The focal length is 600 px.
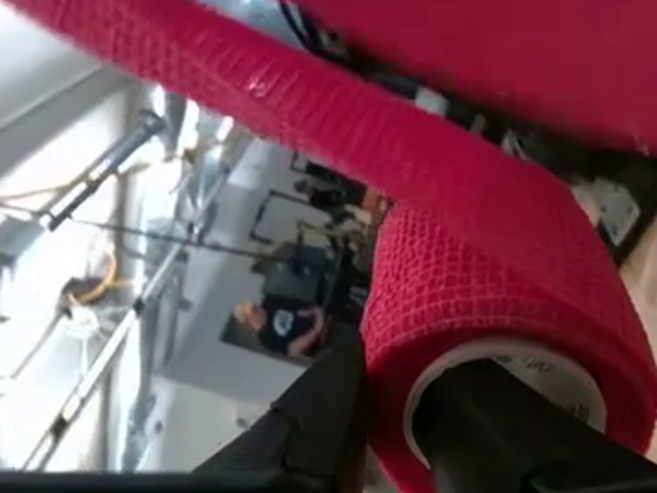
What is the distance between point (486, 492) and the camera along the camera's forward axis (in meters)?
0.070

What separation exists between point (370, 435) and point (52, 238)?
4185 millimetres

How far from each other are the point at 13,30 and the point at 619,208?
350.6 cm

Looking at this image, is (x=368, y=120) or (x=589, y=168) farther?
(x=589, y=168)

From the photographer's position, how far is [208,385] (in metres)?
5.062

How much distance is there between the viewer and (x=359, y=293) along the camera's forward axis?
15.011ft

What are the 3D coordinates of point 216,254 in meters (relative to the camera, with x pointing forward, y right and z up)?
(5.340, -0.995, -0.075)

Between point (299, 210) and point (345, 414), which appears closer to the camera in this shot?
point (345, 414)

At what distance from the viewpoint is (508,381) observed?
78 millimetres

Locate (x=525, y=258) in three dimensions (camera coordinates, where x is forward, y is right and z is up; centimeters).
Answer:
(9.6, 3.2, -0.2)

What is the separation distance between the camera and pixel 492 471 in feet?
0.224

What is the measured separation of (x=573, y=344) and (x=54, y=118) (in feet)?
14.356

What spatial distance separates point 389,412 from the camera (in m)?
0.093

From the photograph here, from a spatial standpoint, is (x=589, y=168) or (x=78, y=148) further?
(x=78, y=148)

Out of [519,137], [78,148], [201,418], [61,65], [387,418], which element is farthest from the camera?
[201,418]

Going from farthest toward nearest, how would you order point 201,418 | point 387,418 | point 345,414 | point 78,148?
1. point 201,418
2. point 78,148
3. point 387,418
4. point 345,414

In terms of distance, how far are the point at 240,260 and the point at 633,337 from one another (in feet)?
17.176

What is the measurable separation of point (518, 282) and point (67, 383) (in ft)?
15.308

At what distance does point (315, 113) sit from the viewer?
101 mm

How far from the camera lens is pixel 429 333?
89mm

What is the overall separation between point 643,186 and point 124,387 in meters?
4.782

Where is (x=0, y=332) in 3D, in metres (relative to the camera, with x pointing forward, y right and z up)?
(3.546, -1.935, -0.507)

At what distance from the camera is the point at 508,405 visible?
72mm
